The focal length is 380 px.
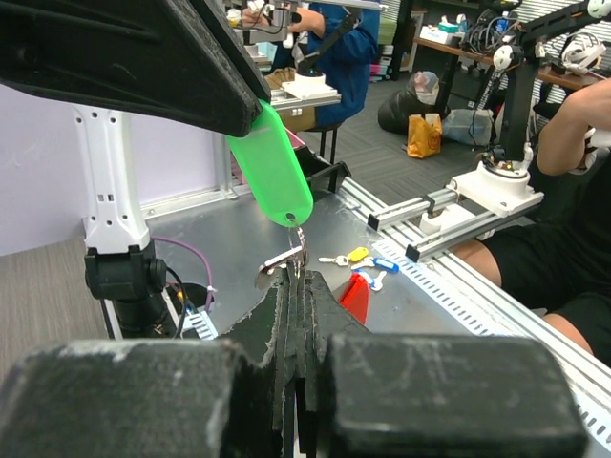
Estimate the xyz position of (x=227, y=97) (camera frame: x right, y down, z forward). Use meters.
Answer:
(-0.024, -0.040, 0.112)

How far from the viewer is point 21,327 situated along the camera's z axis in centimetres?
52.6

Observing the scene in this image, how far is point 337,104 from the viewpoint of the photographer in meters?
1.478

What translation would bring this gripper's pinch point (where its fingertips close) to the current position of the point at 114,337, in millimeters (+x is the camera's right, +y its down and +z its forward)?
(-269, 132, 378)

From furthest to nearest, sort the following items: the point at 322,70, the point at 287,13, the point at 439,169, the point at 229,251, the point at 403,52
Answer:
the point at 403,52
the point at 439,169
the point at 322,70
the point at 287,13
the point at 229,251

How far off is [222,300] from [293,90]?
97.8 centimetres

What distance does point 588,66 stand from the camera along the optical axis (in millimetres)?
2086

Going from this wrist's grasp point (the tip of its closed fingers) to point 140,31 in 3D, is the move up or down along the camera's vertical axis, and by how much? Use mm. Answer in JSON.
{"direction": "up", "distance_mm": 74}

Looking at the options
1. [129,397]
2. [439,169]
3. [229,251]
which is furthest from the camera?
[439,169]

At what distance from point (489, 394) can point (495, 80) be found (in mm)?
3543

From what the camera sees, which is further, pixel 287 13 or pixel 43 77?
pixel 287 13

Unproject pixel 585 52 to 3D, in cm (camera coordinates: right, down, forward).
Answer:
(155.9, -99.5, 207.0)

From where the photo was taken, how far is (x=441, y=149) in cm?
315.3

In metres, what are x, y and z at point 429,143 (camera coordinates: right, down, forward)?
(0.975, -0.695, 2.967)

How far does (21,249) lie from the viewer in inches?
26.48

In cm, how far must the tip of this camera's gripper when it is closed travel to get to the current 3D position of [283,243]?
56.8

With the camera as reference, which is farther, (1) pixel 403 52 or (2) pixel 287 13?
(1) pixel 403 52

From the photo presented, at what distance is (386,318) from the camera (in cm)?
58.7

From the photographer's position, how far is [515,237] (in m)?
0.875

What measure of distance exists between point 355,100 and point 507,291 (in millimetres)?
972

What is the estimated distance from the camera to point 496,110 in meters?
3.181

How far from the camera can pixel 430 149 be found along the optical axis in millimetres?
2994

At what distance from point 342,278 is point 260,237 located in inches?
7.25

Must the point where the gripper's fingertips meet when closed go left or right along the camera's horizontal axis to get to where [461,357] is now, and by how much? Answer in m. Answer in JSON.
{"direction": "right", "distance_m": 0.017}

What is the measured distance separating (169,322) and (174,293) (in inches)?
2.66

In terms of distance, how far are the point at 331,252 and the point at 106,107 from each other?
1.969 feet

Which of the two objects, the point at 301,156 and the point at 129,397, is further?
the point at 301,156
